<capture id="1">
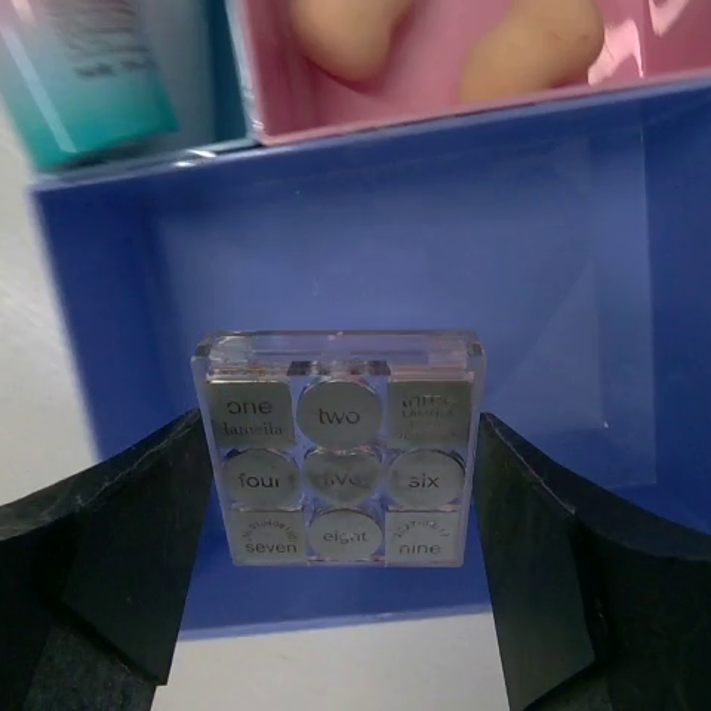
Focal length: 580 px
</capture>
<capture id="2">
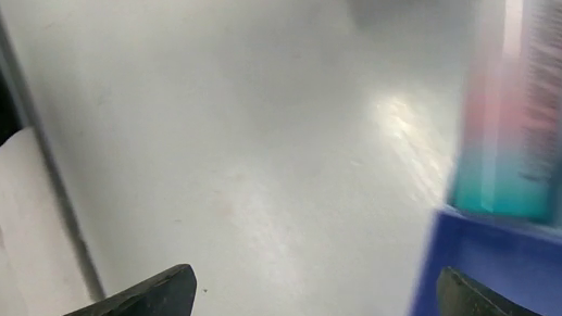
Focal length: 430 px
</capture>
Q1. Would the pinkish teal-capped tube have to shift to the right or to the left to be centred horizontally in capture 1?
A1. right

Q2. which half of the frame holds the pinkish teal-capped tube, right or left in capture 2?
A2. right

